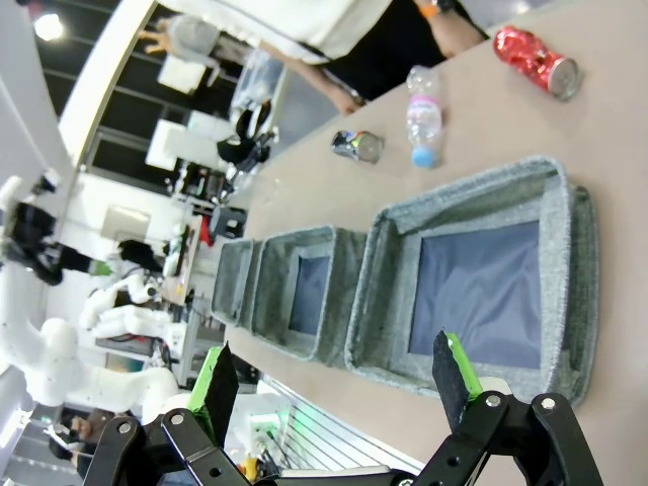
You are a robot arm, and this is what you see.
Operator: Which of the bottle located at (423, 83) and the red can located at (554, 71) is the camera farther from?
Robot: the bottle
Operator: Tell me the width of the dark can located at (358, 146) in the real world. I need it in centimeters.
Robot: 4.9 cm
Operator: What's the depth of the dark can located at (358, 146) in this frame (centimeters)?
Robot: 62.0 cm
